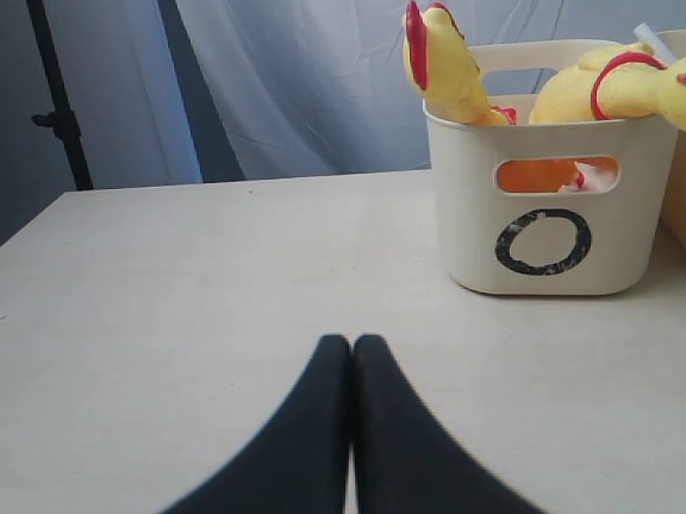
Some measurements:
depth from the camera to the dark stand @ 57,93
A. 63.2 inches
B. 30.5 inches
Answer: B
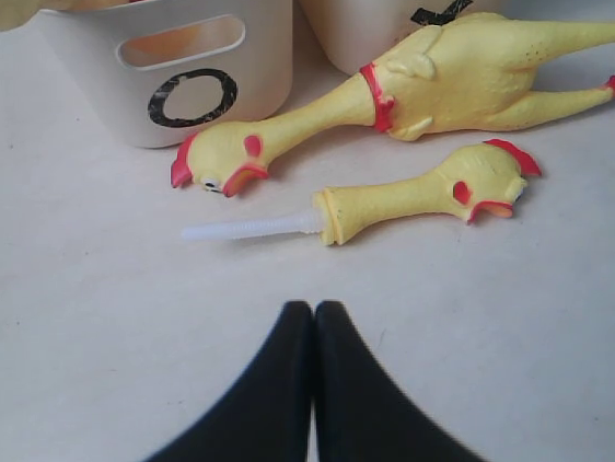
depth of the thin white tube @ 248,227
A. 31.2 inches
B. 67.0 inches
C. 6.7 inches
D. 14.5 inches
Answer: D
